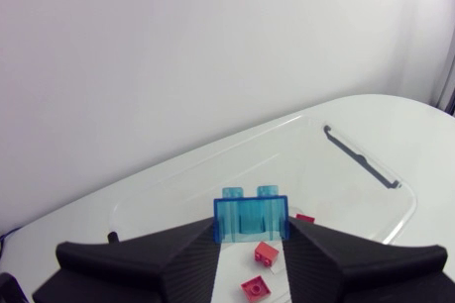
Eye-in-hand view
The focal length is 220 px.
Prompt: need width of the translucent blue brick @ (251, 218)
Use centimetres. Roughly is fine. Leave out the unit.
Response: 2

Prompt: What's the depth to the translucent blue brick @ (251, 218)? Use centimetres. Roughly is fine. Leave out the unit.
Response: 10

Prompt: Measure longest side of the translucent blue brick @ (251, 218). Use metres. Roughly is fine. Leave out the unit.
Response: 0.03

